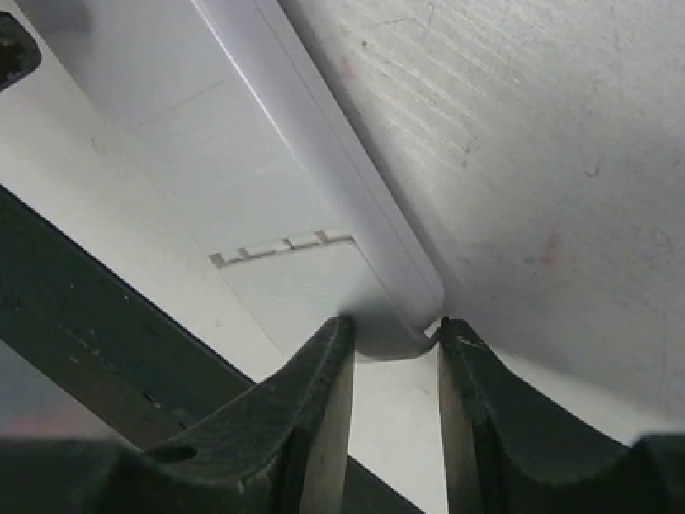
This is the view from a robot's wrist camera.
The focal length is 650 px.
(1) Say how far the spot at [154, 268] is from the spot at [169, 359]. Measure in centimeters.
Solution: 5.1 cm
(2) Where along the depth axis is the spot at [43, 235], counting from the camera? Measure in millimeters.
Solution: It's roughly 251 mm from the lens.
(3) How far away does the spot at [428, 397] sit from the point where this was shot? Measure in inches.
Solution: The depth is 7.0 in.
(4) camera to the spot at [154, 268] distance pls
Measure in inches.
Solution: Its depth is about 8.7 in.
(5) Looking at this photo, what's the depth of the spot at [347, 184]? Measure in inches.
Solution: Estimated at 4.9 in.
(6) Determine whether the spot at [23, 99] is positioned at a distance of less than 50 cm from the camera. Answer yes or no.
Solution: yes
